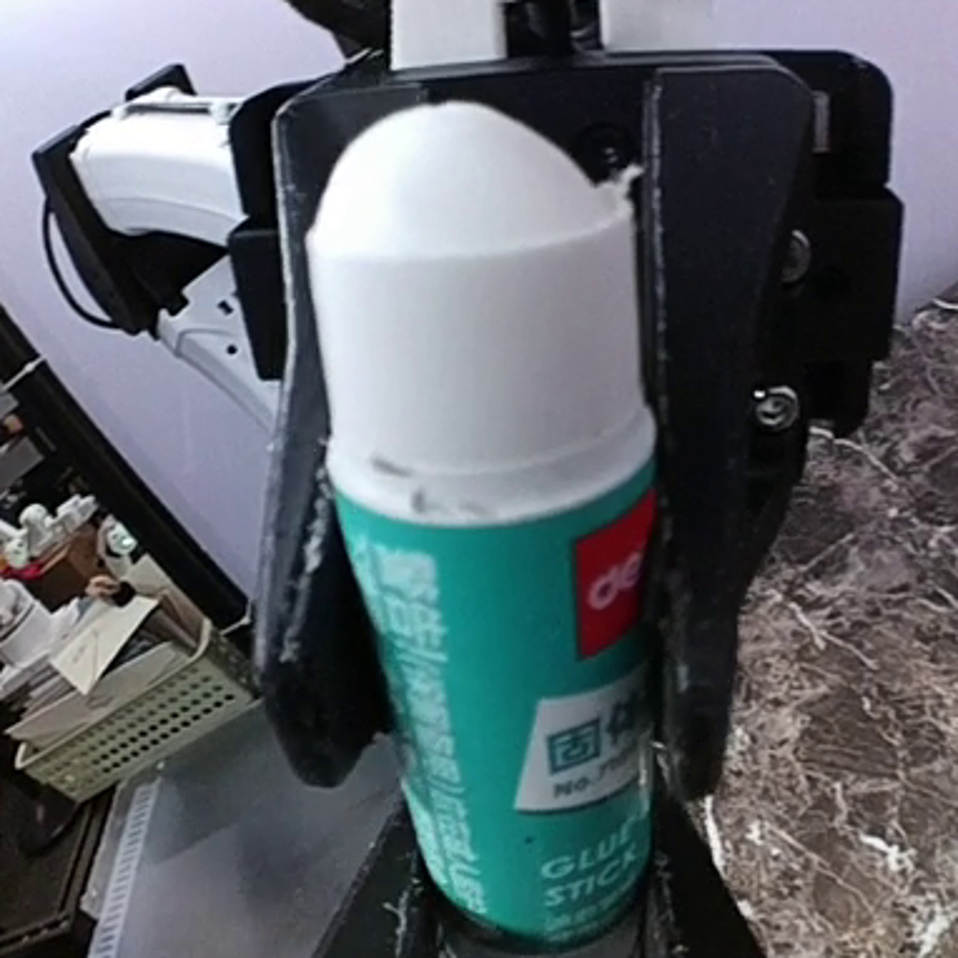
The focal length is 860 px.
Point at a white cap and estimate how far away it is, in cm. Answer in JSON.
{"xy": [475, 299], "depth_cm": 4.6}
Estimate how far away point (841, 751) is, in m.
0.38
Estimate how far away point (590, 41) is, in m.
0.12
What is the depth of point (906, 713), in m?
0.37
